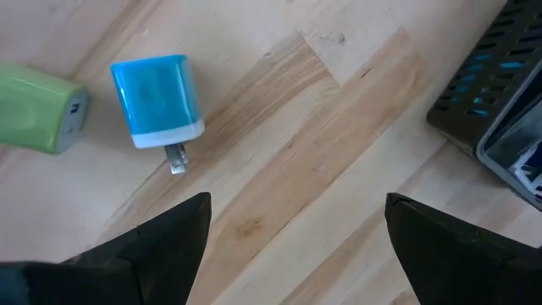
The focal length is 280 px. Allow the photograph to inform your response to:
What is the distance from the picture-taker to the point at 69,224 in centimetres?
14.3

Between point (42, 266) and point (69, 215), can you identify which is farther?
point (69, 215)

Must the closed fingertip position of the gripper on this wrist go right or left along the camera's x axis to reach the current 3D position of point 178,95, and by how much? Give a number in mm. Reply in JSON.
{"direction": "left", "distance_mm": 48}

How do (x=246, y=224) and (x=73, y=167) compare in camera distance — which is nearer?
(x=73, y=167)

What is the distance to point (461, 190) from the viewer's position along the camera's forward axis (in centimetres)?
21.0

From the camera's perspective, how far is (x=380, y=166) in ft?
0.60

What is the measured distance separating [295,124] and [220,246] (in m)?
0.09

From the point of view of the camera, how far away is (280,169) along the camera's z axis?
0.537 ft

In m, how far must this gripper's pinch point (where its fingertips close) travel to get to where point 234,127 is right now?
0.06

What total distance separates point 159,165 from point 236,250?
7.3cm

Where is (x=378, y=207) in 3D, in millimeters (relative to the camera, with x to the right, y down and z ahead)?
(75, 37, 194)

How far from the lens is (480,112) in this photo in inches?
5.32

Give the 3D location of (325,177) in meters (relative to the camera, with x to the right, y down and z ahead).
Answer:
(0.033, 0.014, 0.174)

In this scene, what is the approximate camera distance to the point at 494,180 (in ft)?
0.71

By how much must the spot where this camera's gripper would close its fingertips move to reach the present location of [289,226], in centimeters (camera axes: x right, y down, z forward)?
(0.0, 2.8, 7.0)

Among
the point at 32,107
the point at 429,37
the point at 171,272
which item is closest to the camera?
the point at 171,272

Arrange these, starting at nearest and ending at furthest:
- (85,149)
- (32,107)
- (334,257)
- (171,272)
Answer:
(171,272) < (32,107) < (85,149) < (334,257)

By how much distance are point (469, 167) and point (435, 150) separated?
3.9cm

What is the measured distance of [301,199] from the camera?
0.574 ft

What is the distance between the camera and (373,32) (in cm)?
15.0

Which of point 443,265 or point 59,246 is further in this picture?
point 59,246

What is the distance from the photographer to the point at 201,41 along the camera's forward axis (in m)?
0.13

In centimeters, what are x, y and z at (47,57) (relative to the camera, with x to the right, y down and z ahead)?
(-9.7, -4.2, 11.6)

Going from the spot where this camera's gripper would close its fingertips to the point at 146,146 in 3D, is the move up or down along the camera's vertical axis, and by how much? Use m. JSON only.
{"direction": "up", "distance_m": 0.023}

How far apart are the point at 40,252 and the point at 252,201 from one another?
0.12 metres

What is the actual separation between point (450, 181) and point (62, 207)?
24.9cm

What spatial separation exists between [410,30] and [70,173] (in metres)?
0.20
